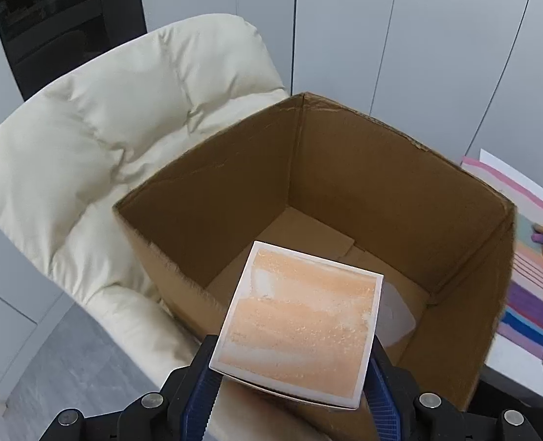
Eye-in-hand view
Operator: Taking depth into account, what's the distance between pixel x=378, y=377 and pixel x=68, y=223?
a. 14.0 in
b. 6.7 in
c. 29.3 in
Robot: a. 14.0 in
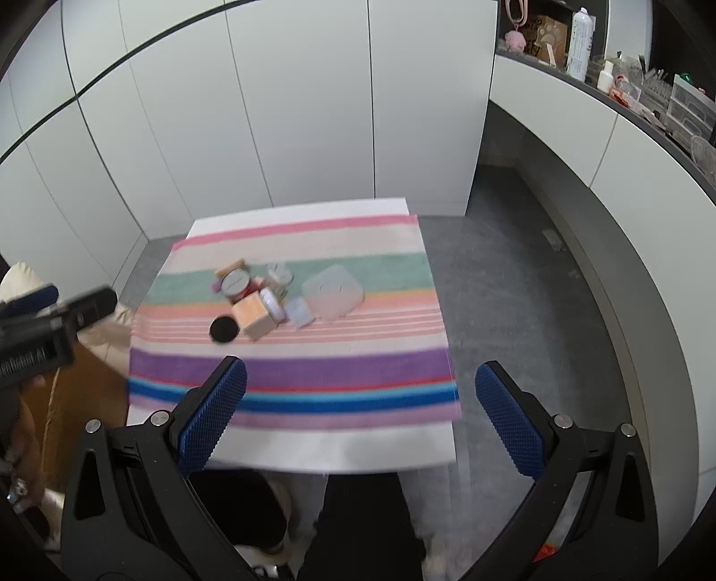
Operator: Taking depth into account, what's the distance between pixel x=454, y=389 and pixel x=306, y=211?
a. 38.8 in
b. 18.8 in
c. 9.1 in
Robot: b. 18.8 in
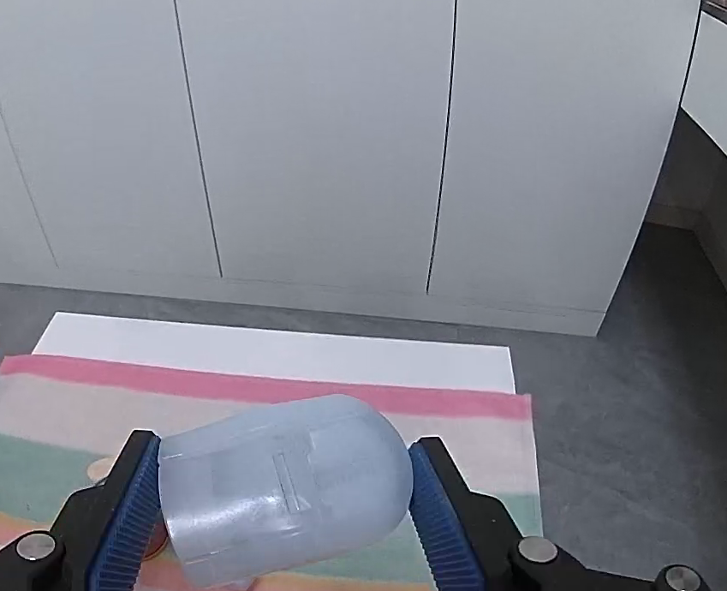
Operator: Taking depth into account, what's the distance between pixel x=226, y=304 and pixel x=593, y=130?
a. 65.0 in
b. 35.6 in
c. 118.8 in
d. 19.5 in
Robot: b. 35.6 in
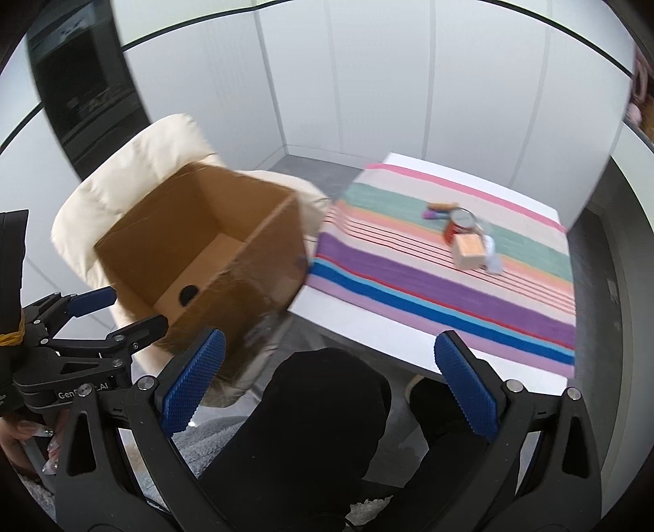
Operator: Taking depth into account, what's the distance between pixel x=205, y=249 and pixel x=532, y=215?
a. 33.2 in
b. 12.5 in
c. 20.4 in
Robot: a. 33.2 in
